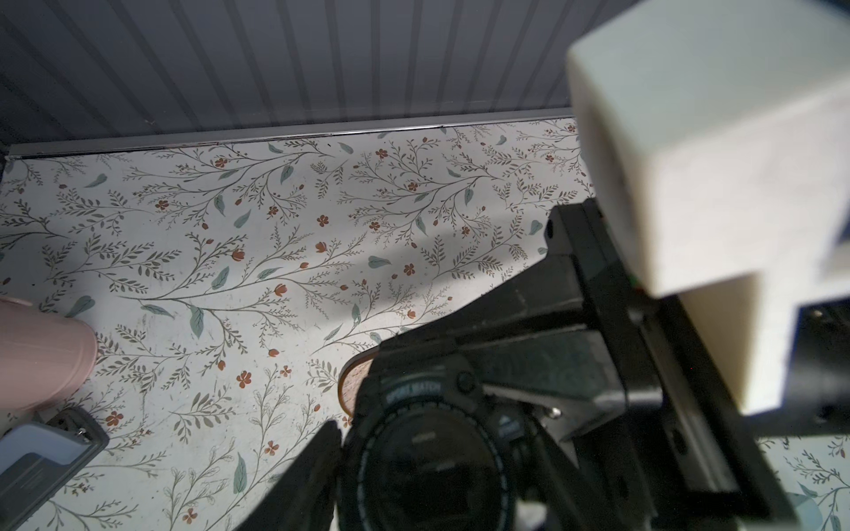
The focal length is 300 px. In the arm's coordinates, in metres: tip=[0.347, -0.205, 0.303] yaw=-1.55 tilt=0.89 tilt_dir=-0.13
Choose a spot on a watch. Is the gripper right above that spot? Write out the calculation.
Watch: at (428, 459)
Where the gripper would land: (424, 433)
Error right in the image ≈ -0.003 m
Error up in the image ≈ -0.004 m
Image right, in the arm's axes = (cos(yaw), sin(yaw)) = (cos(-1.55), sin(-1.55)) = (0.021, -1.000)
Image up, in the arm's axes = (-sin(yaw), cos(yaw)) = (1.000, 0.021)
Move = error right · image right + error up · image up = -0.003 · (0.021, -1.000) + (-0.004) · (1.000, 0.021) = (-0.004, 0.003) m
Target = tip + move = (0.347, -0.205) + (-0.004, 0.003) = (0.343, -0.202) m
Length of the move = √((-0.004)² + 0.003²) = 0.005 m
Lined up (within 0.02 m)? 0.005 < 0.02, so yes
